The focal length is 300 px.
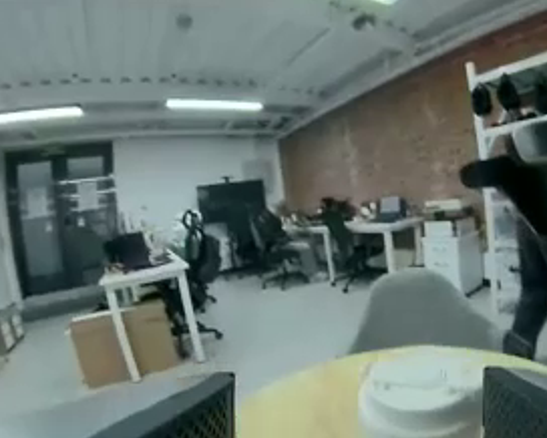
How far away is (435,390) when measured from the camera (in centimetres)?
15.2

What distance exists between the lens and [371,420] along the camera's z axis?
0.159 metres

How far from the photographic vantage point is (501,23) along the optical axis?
6.949 feet

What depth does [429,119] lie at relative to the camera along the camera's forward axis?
10.355 feet
